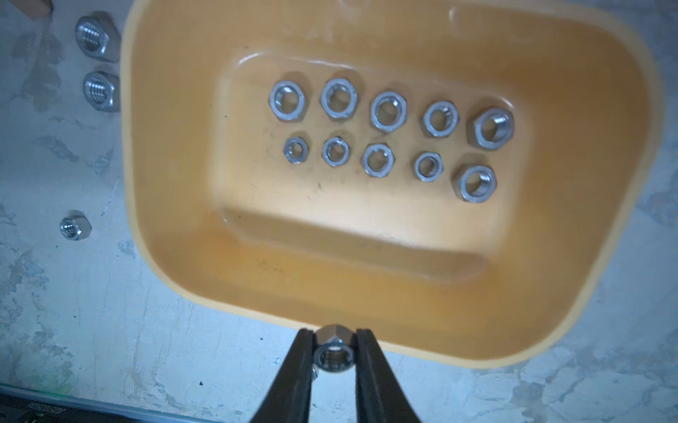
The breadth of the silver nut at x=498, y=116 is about 3.0 centimetres.
